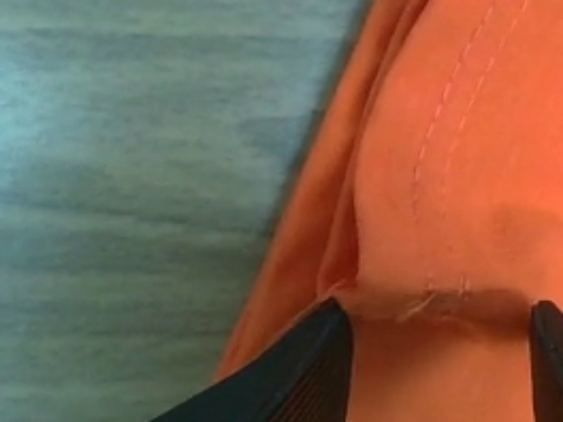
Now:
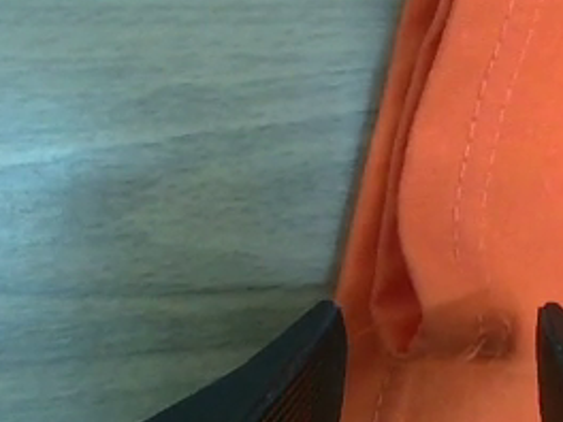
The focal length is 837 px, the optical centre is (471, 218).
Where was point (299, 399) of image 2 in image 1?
on the gripper
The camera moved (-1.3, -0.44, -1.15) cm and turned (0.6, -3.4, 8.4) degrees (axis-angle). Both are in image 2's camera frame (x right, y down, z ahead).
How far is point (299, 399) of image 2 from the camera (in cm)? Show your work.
Same point in image 1: it moves with the camera, so can't triangulate
Depth ≈ 10.7 cm
